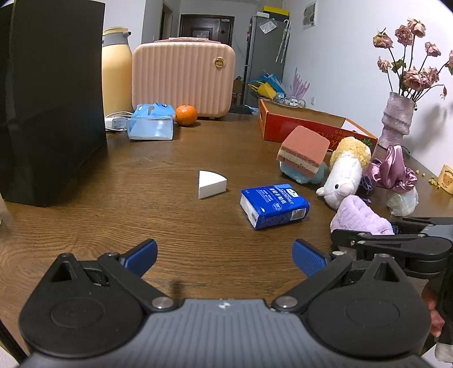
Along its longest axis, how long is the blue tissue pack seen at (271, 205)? about 7.9 centimeters
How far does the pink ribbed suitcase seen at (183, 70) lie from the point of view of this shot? about 52.6 centimeters
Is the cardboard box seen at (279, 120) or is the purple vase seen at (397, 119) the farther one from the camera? the purple vase
